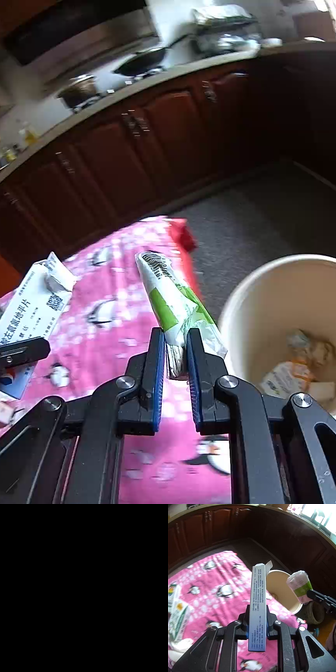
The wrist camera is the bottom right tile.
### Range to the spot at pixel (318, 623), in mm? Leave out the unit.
519

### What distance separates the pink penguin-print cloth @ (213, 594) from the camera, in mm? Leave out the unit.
228

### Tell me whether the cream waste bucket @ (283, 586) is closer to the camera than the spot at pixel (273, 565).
Yes.

